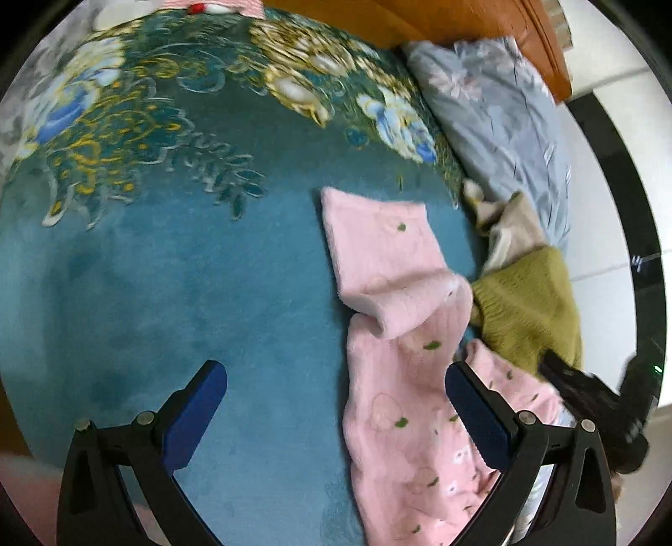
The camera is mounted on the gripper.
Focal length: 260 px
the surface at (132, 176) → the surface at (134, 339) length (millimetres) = 133
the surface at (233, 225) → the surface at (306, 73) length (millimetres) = 296
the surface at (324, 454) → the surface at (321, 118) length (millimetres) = 389
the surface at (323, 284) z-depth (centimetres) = 24.0
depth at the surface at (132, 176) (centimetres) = 15.2
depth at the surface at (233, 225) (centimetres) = 20.2
